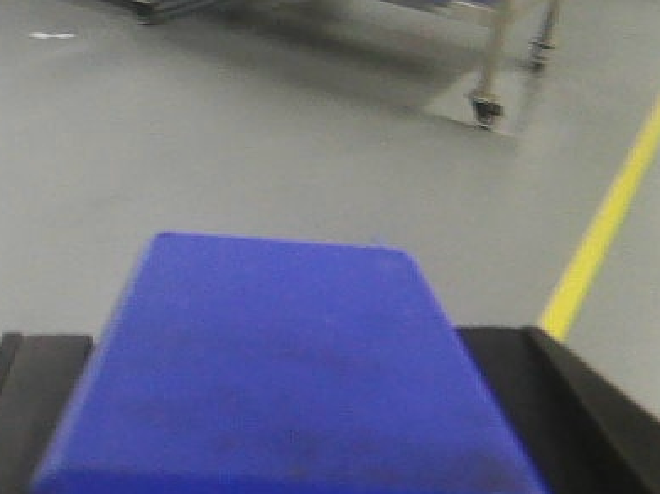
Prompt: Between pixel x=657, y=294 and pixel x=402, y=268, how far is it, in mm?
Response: 2011

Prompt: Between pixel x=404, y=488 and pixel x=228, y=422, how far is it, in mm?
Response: 18

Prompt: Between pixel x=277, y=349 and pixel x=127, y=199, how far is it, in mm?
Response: 2041

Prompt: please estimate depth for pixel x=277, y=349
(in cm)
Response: 9.3

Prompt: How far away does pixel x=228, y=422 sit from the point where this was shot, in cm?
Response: 8.0

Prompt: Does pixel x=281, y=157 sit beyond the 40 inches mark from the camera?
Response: yes

